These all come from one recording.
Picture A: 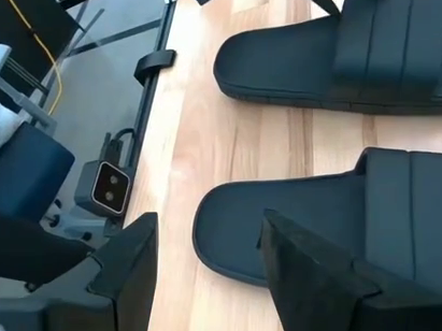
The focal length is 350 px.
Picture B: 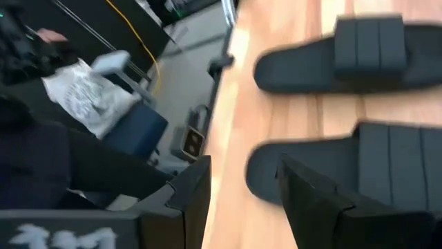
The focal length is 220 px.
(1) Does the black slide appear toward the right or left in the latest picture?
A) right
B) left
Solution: A) right
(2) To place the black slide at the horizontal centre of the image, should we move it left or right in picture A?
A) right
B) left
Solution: B) left
